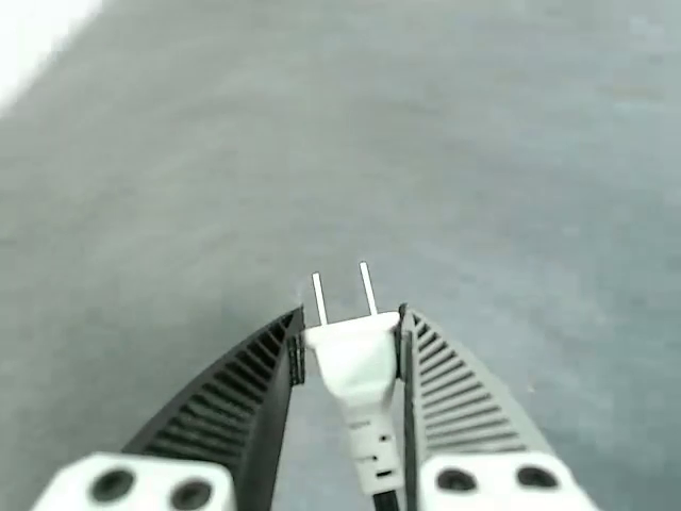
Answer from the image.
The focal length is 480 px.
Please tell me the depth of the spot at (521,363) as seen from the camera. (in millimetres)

Close to 191 mm.

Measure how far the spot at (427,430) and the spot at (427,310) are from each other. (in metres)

I'd say 0.120 m.

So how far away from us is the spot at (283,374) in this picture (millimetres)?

The camera is 110 mm from the spot at (283,374).

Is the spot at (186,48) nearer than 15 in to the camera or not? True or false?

true

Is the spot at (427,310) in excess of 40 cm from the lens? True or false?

false

